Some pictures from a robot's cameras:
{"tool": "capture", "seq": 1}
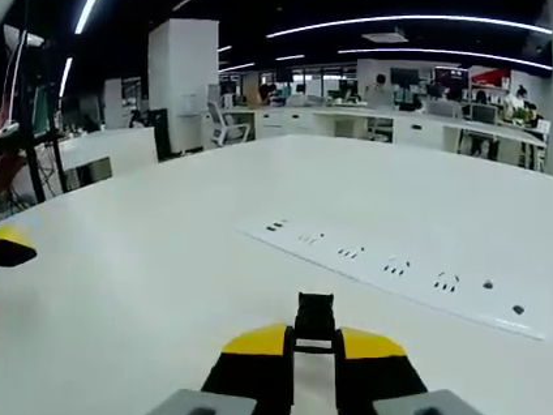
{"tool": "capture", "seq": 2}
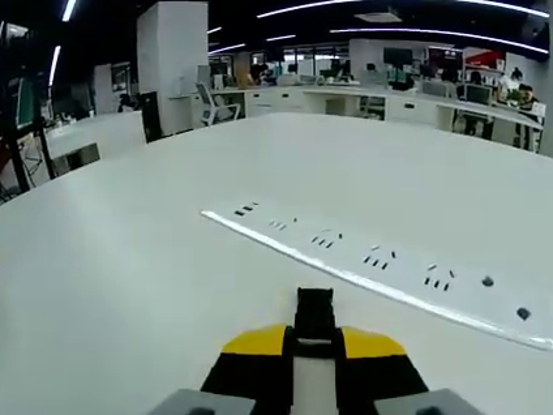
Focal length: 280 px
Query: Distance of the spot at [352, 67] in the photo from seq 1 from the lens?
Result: about 4.49 m
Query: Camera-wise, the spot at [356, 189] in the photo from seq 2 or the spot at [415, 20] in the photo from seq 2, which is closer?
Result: the spot at [356, 189] in the photo from seq 2
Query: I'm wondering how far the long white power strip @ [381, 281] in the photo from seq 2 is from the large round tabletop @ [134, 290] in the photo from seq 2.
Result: about 0.16 m
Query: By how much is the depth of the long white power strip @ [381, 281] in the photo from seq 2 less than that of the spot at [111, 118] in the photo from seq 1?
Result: 4.59 m
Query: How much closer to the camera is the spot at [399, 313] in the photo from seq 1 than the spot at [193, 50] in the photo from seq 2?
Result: 4.11 m
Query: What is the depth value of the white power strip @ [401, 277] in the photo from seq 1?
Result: about 0.19 m
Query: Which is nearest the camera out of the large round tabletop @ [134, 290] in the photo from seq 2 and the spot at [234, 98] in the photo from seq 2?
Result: the large round tabletop @ [134, 290] in the photo from seq 2
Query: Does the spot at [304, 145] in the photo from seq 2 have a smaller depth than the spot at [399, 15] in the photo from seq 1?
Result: yes
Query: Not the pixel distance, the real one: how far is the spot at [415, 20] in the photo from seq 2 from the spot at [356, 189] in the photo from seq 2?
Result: about 5.50 m
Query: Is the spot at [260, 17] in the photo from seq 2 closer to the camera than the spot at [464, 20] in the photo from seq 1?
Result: no
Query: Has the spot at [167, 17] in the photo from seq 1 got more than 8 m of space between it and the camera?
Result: no
